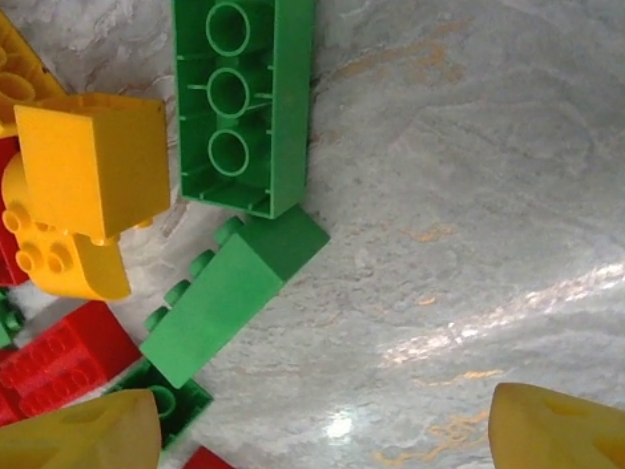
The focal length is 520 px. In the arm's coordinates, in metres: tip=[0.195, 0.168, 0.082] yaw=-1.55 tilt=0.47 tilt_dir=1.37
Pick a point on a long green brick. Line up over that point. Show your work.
Long green brick: at (241, 85)
Spot straight below the gripper: (429, 264)
Offset right in the picture ≈ -0.051 m
Offset up in the picture ≈ 0.052 m
Picture right, in the arm's axes = (cos(yaw), sin(yaw)) = (cos(-1.55), sin(-1.55)) = (0.021, -1.000)
Picture up, in the arm's axes = (-sin(yaw), cos(yaw)) = (1.000, 0.021)
Move = offset right * picture right + offset up * picture up = -0.051 * (0.021, -1.000) + 0.052 * (1.000, 0.021) = (0.051, 0.052) m
New position = tip + move = (0.195, 0.168) + (0.051, 0.052) = (0.246, 0.220) m
Distance to move = sqrt(0.051^2 + 0.052^2) = 0.073 m
Already lined up (within 0.02 m)? 0.073 >= 0.02, so no
